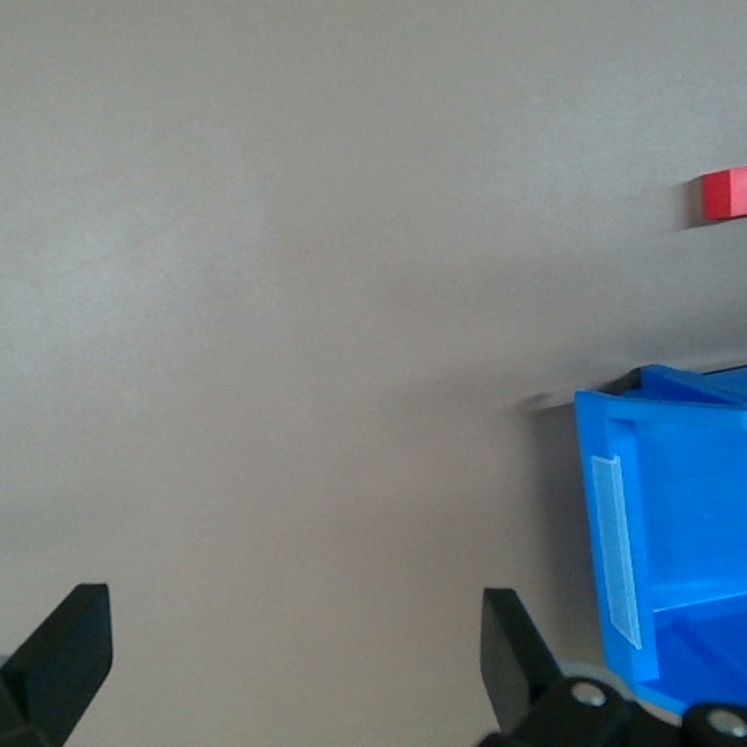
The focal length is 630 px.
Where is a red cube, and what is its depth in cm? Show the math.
Location: (744, 191)
Endpoints: (736, 167), (744, 216)
Apparent size = √((744 − 736)² + (216 − 167)²) = 50 px
Actual size ≈ 3.6 cm
Depth = focal length × actual size ÷ apparent size = 630 × 3.6 ÷ 50 = 45.4 cm
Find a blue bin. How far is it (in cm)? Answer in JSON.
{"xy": [718, 472], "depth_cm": 53.8}
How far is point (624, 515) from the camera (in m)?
0.469
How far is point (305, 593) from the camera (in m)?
0.551
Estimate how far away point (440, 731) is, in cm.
57.4
